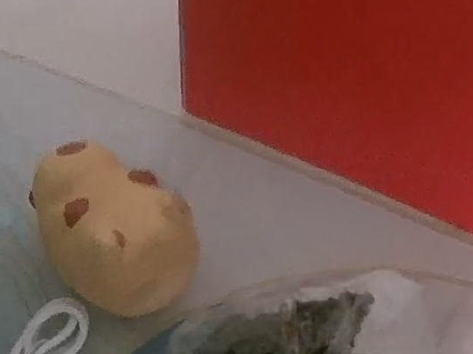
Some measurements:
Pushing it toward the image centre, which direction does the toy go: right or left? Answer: right
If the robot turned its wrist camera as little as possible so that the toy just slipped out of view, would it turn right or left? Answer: right
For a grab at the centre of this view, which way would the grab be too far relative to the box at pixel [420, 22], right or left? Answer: left
